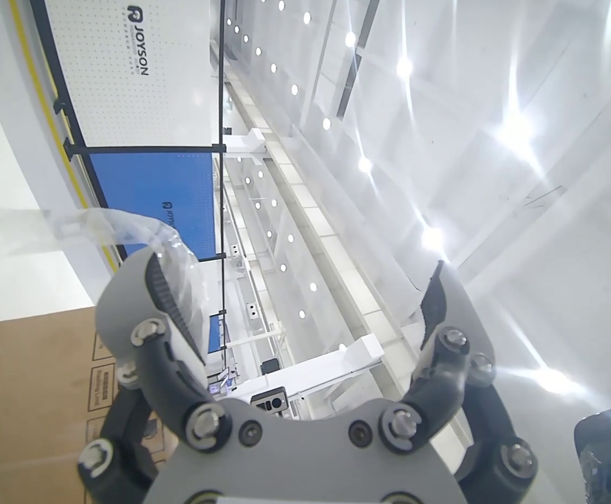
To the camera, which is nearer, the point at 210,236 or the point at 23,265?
the point at 23,265

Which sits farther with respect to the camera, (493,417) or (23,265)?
(23,265)

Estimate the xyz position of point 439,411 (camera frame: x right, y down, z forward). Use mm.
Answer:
(34, 40, 64)

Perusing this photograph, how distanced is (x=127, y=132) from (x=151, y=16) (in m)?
0.810

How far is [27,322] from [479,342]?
1.026ft

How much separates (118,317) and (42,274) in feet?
1.237

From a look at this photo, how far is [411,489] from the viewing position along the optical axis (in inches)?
2.22

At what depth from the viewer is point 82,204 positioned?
6.730 ft

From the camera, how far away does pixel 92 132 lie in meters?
1.853

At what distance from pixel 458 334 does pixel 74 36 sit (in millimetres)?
2404

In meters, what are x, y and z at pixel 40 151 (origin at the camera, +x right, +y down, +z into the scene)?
(-1.633, -0.618, 1.501)

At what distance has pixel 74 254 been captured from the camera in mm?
1815

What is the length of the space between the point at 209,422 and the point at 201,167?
2.611 meters

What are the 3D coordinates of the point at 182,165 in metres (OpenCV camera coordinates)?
(-1.090, -0.772, 2.286)

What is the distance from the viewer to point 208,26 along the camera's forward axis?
166.7cm

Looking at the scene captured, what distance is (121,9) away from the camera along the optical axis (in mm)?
1439

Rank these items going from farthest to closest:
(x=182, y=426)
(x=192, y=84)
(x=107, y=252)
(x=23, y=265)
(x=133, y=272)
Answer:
(x=107, y=252), (x=192, y=84), (x=23, y=265), (x=133, y=272), (x=182, y=426)

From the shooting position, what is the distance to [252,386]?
6113mm

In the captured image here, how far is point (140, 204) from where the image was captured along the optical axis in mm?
2409

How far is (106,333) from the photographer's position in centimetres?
7.9

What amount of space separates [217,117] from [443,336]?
2460 millimetres

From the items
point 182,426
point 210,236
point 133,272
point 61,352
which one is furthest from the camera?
point 210,236

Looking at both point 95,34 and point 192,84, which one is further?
point 192,84
